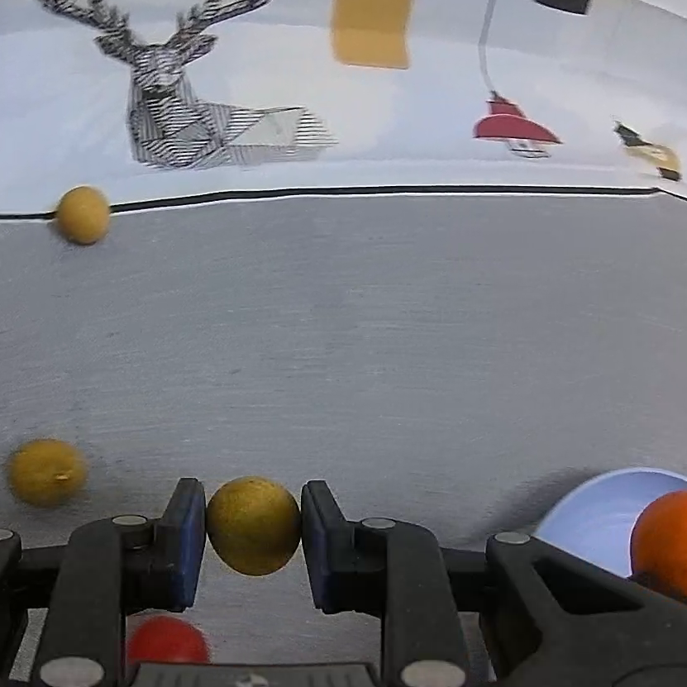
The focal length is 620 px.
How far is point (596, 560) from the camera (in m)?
0.249
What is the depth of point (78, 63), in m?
0.359
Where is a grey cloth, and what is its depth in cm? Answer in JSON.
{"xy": [356, 331], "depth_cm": 29.9}
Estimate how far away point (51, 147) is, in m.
0.328
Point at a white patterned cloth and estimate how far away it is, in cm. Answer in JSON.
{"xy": [191, 42], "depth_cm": 37.7}
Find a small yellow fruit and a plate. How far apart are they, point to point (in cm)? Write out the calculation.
Small yellow fruit: at (253, 523), depth ≈ 13.5 cm
Plate: at (592, 513), depth ≈ 25.1 cm
Offset in the image plane ≈ 16.3 cm
Depth offset = 25.1 - 13.5 = 11.6 cm
Straight-line distance = sqrt(offset in the image plane^2 + depth offset^2) = sqrt(16.3^2 + 11.6^2) = 20.0 cm
